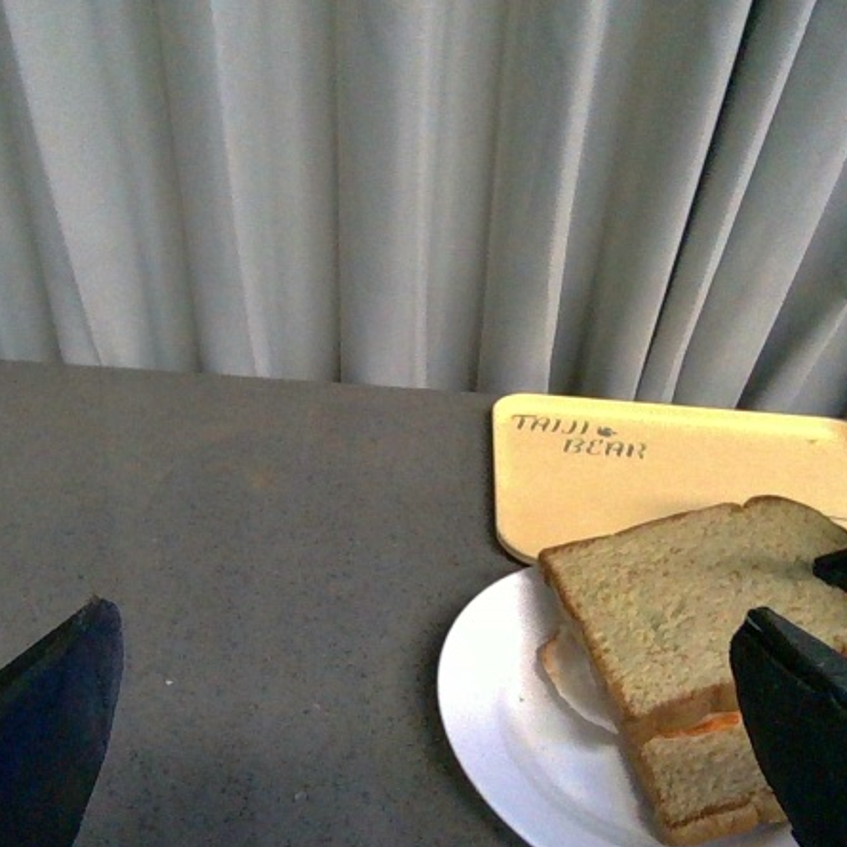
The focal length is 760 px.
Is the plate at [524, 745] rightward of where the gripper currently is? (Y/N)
Y
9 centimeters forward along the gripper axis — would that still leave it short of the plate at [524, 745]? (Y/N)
Y
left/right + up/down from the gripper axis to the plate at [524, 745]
right 7.3 centimeters and down 22.5 centimeters
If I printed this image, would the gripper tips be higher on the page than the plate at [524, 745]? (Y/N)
Y
